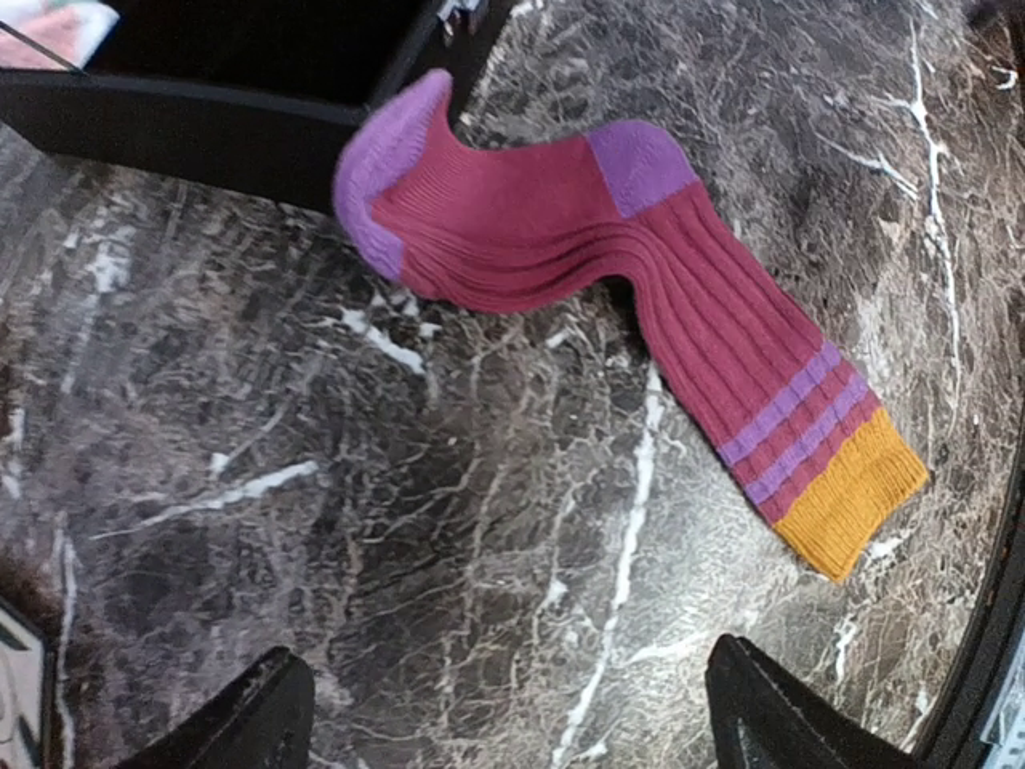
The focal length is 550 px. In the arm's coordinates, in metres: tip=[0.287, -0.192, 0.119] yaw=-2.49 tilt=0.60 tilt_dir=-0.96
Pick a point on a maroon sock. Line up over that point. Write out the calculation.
Maroon sock: pixel (506, 231)
Going straight down, the gripper lands at: (503, 585)
Error right in the image ≈ 0.003 m
Error up in the image ≈ 0.132 m
Image right, in the arm's axes = (cos(yaw), sin(yaw)) = (cos(-2.49), sin(-2.49)) = (-0.795, -0.606)
Image up, in the arm's axes = (-sin(yaw), cos(yaw)) = (0.606, -0.795)
Move = error right × image right + error up × image up = 0.003 × (-0.795, -0.606) + 0.132 × (0.606, -0.795) = (0.078, -0.107) m
Target = tip + move = (0.287, -0.192) + (0.078, -0.107) = (0.365, -0.299) m
Distance to move = √(0.078² + (-0.107)²) = 0.132 m
Lined up before the move (within 0.02 m)? 0.132 ≥ 0.02, so no
